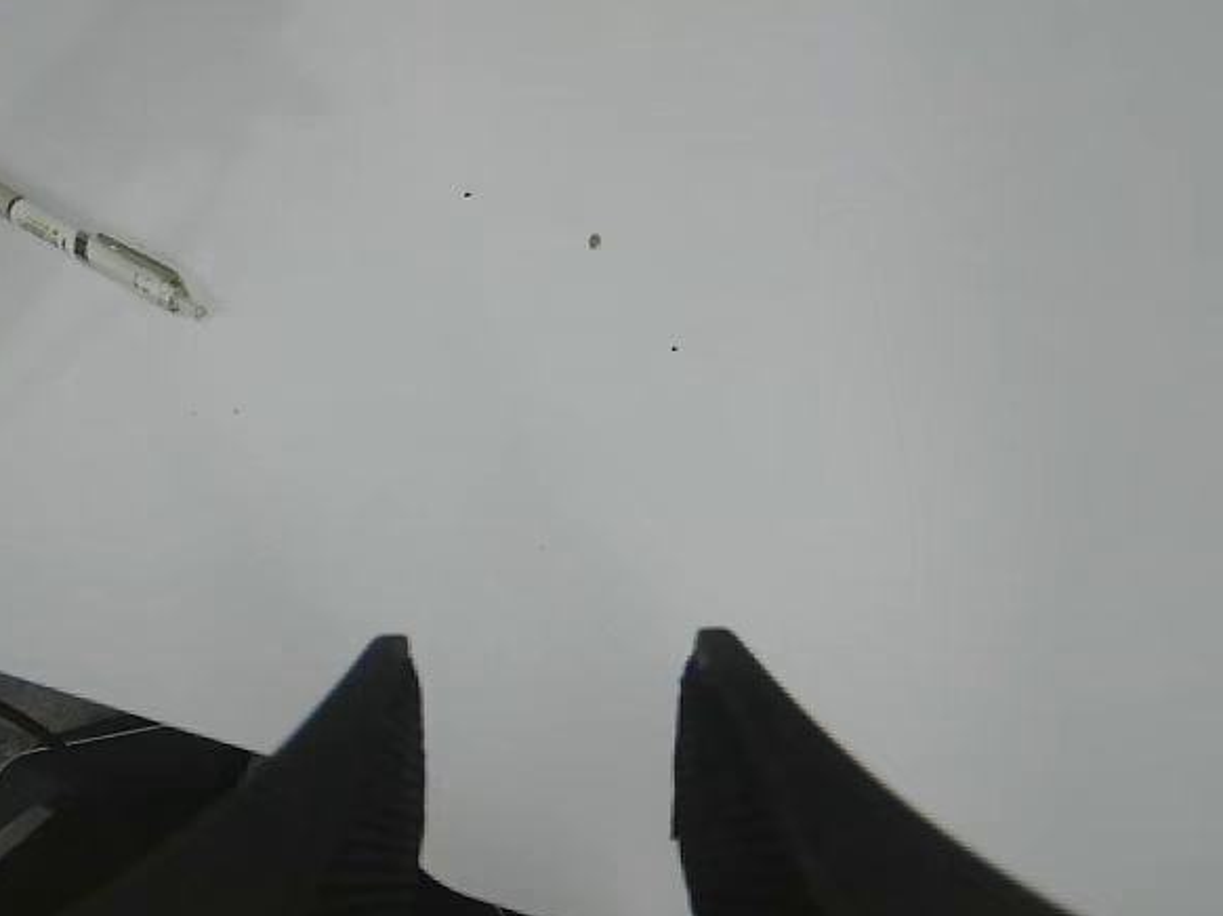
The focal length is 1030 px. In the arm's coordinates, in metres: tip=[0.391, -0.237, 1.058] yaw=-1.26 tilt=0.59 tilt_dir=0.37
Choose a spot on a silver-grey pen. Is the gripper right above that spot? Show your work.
Silver-grey pen: at (146, 276)
Spot straight below the gripper: (560, 627)
Error right in the image ≈ -0.170 m
Error up in the image ≈ 0.145 m
Image right, in the arm's axes = (cos(yaw), sin(yaw)) = (cos(-1.26), sin(-1.26)) = (0.306, -0.952)
Image up, in the arm's axes = (-sin(yaw), cos(yaw)) = (0.952, 0.306)
Move = error right × image right + error up × image up = -0.170 × (0.306, -0.952) + 0.145 × (0.952, 0.306) = (0.086, 0.206) m
New position = tip + move = (0.391, -0.237) + (0.086, 0.206) = (0.477, -0.031) m
Distance to move = √(0.086² + 0.206²) = 0.223 m
Lined up (within 0.02 m)? 0.223 ≥ 0.02, so no
